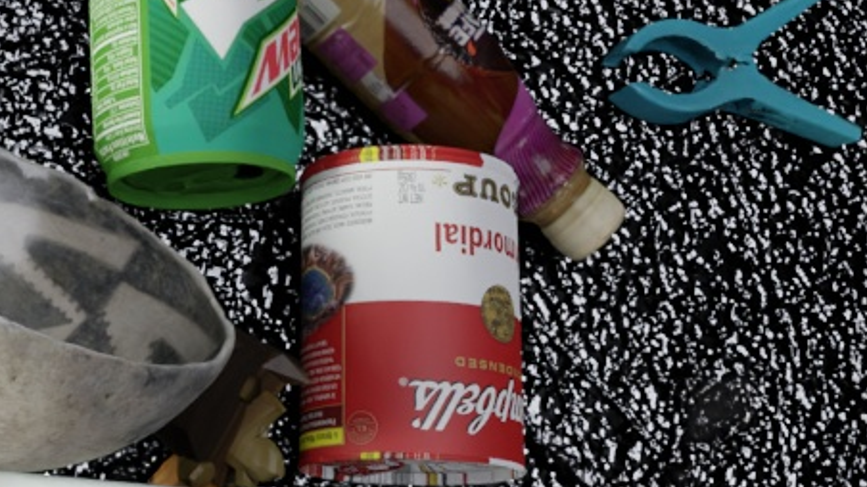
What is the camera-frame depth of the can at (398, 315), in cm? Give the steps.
Edge pixels: (413, 145), (411, 486)
Real span across the view ~ 13.3 cm
Span in the image = sqrt((413 - 411)**2 + (486 - 145)**2) = 341 px
Focal length ~ 1760 px
Depth = focal length * real span / span in the image = 1760 * 13.3 / 341 = 68.6 cm
